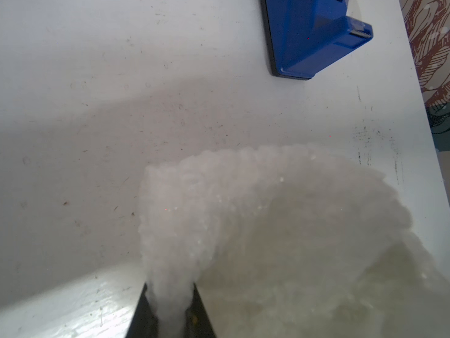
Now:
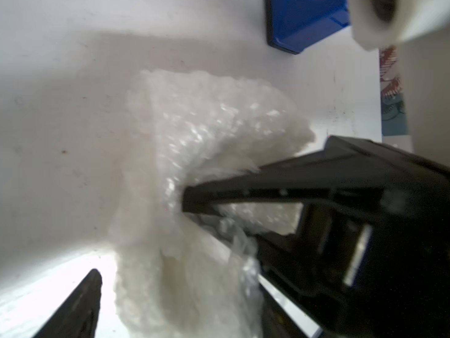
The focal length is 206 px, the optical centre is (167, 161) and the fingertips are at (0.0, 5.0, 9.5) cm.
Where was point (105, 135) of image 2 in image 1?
[106, 184]
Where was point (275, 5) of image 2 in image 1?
[275, 39]
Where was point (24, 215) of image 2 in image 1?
[29, 266]
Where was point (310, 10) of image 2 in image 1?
[312, 39]
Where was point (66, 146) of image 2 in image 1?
[68, 197]
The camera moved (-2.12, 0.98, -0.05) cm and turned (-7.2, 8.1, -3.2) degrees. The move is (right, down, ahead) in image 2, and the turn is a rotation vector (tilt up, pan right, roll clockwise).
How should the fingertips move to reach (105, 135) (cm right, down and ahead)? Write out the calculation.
Same point in image 1: (106, 184)
Lens distortion: small
Without the rotation = (106, 184) rotated by (7.2, -8.1, 3.2) degrees = (73, 154)
Shift in x = 73 - 105 = -32 px
Pixels from centre = 73 - 167 = -94 px
Depth = (focal length * move right - pixels from centre * move ahead) / shift = (206 * (-2.12) - (-94) * (-0.05)) / (-32) = (-436.72 - 4.7) / (-32) = -441.42 / (-32) = 13.8 cm
Right of the camera = (x - centre x) * depth / focal length = (105 - 167) * 13.8 / 206 = -4.2 cm
Down from the camera = (y - centre y) * depth / focal length = (135 - 161) * 13.8 / 206 = -1.7 cm
From the fingertips = (right, down, depth) - fingertips = (-4.2, -1.7, 13.8) - (0.0, 5.0, 9.5) = (-4.2, -6.7, 4.3) cm
Is that point where the fingertips would close? no
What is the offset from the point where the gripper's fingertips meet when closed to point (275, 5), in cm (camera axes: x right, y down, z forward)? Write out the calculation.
Same point in image 1: (275, 39)
Lens distortion: small, but non-square pixels can throw off triangulation
Depth by eye ~ 21.1 cm
Right of the camera ~ 11.1 cm
Down from the camera ~ -15.0 cm
From the fingertips = (right, down, depth) - fingertips = (11.1, -15.0, 21.1) - (0.0, 5.0, 9.5) = (11.1, -20.0, 11.6) cm
Is that point where the fingertips would close? no
